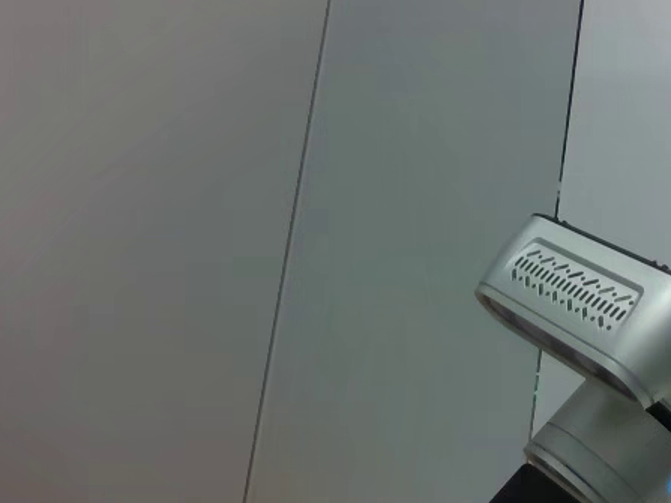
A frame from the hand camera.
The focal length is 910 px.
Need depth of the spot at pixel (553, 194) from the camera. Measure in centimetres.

The depth is 94.7 cm.

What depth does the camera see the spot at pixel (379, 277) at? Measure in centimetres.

It's roughly 70.5 cm from the lens.

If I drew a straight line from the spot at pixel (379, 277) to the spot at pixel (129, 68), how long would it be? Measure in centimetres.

It's about 26.7 cm.

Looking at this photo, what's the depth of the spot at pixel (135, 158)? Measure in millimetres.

It's roughly 520 mm from the lens.

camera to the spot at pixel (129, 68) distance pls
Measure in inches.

Roughly 20.4 in from the viewpoint.

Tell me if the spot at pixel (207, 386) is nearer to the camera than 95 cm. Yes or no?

Yes.

